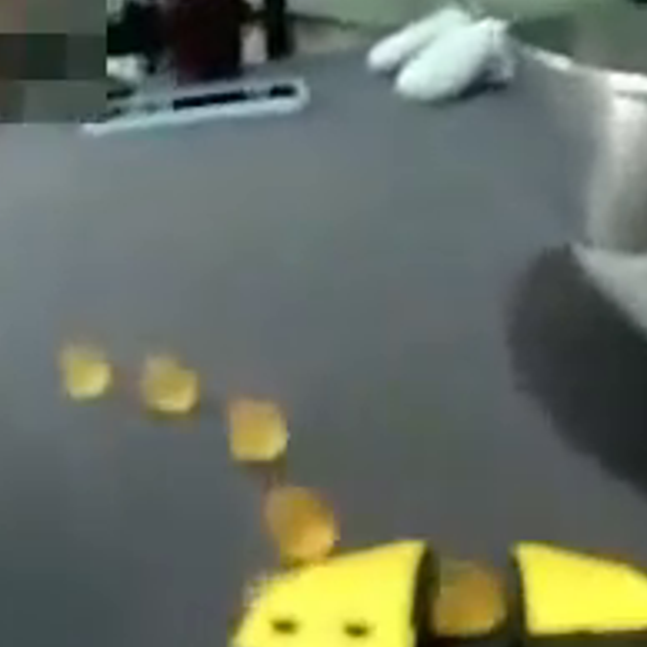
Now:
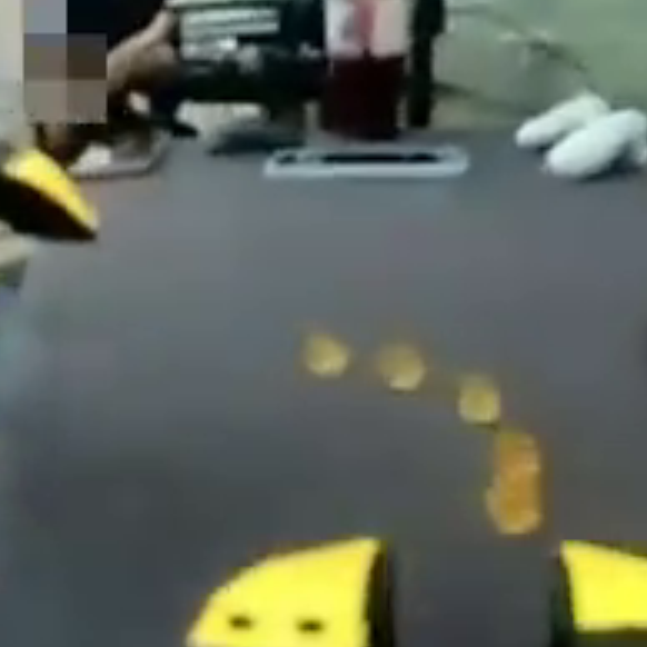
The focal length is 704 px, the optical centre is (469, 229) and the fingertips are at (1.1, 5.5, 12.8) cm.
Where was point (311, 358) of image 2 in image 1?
[71, 379]
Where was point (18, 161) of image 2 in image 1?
out of view
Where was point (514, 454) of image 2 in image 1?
[295, 516]
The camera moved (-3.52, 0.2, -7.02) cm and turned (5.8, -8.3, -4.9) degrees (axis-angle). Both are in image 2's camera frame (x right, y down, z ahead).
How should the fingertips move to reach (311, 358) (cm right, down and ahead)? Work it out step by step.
Match in image 1: (71, 379)
Lens distortion: too large to triangulate
Estimated depth ≈ 25.7 cm
Right of the camera ≈ -5.9 cm
Down from the camera ≈ 4.9 cm
Offset = (right, down, depth) - fingertips = (-5.9, 4.9, 25.7) - (1.1, 5.5, 12.8) = (-7.0, -0.6, 12.9) cm
Between the fingers? no
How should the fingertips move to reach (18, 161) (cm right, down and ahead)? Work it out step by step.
Match in image 1: out of view, so can't triangulate
Estimated depth ≈ 23.9 cm
Right of the camera ≈ -18.1 cm
Down from the camera ≈ -2.7 cm
Offset = (right, down, depth) - fingertips = (-18.1, -2.7, 23.9) - (1.1, 5.5, 12.8) = (-19.2, -8.2, 11.1) cm
Between the fingers? no
